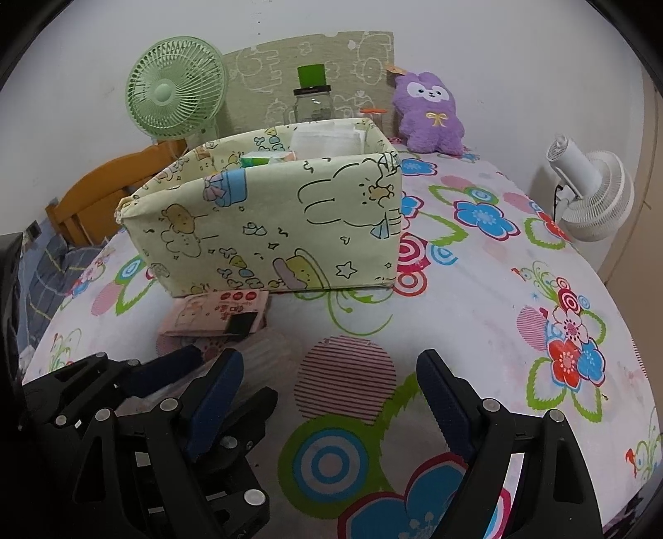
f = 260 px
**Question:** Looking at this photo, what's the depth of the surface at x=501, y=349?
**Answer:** 13.4 cm

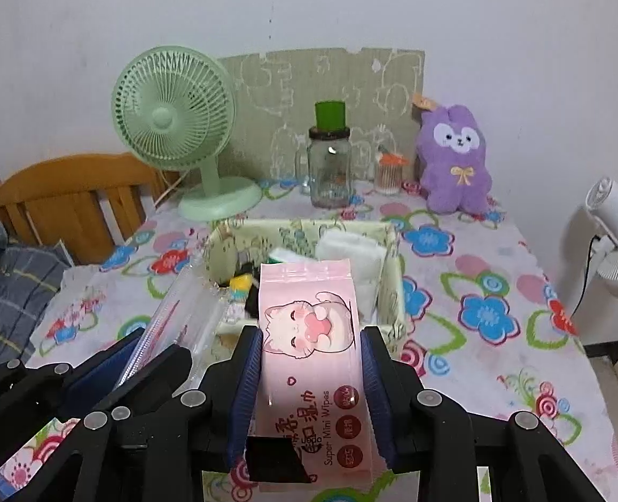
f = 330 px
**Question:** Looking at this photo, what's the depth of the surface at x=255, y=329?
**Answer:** 11.5 cm

